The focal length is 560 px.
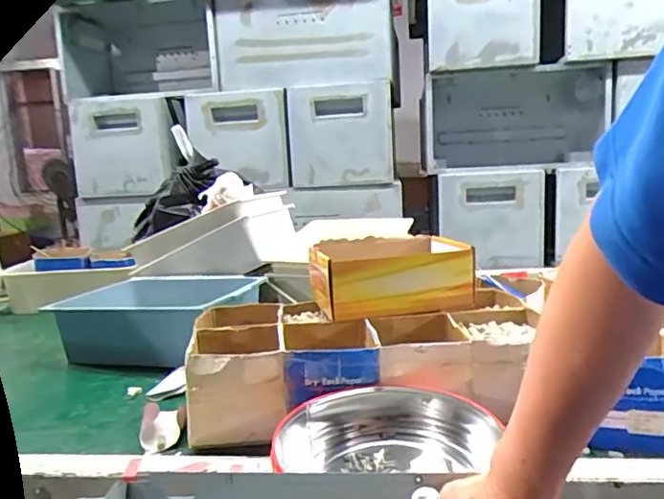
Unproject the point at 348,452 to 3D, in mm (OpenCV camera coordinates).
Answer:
(19, 240, 659)

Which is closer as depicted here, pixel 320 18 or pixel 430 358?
pixel 430 358

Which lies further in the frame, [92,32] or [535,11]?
[92,32]

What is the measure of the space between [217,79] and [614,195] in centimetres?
159.1

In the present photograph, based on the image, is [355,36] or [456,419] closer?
[456,419]

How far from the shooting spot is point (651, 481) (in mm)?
591

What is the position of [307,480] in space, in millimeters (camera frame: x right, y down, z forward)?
(-20, 181, 437)

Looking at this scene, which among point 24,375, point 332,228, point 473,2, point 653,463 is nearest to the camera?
point 653,463

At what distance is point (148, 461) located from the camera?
2.227 ft

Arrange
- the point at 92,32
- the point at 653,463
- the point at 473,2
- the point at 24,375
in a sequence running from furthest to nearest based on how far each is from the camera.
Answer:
the point at 92,32
the point at 473,2
the point at 24,375
the point at 653,463

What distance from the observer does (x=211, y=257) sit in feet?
4.160

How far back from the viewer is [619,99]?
1586 mm

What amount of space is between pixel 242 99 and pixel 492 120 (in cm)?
84.1

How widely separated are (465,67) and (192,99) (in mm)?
845

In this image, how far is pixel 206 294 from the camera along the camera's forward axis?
1.173 meters

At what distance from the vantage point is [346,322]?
82.6 centimetres

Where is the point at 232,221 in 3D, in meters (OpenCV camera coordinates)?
(-0.221, -0.063, 1.236)

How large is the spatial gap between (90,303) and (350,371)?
588mm

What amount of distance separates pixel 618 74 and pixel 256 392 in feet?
4.602

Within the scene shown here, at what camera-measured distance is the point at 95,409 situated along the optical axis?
86.3cm

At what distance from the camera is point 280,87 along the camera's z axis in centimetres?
172.8

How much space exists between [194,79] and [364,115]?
2.550ft

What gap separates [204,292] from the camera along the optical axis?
1.180 metres
